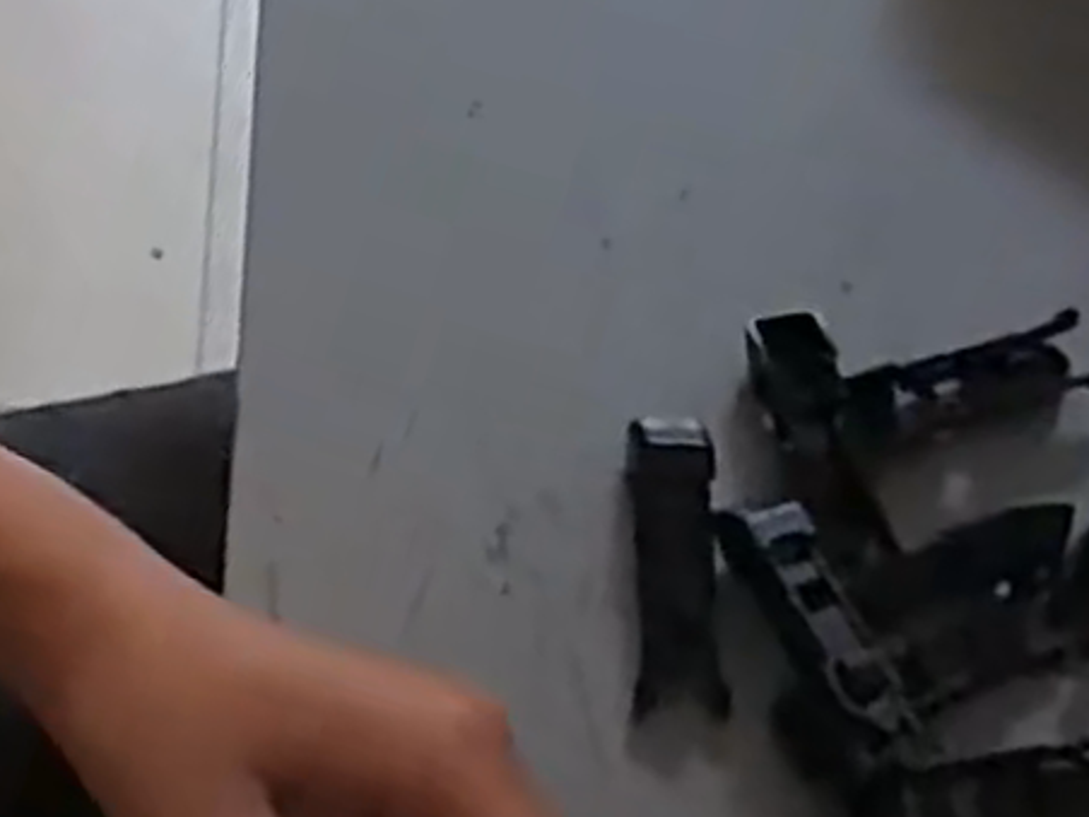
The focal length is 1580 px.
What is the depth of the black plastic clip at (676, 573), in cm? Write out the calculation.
Edge pixels: (670, 420), (680, 704)
Actual size ≈ 6.4 cm
Apparent size = √((680 − 670)² + (704 − 420)²) = 284 px
Depth = focal length × actual size / apparent size = 1580 × 6.4 / 284 = 35.6 cm
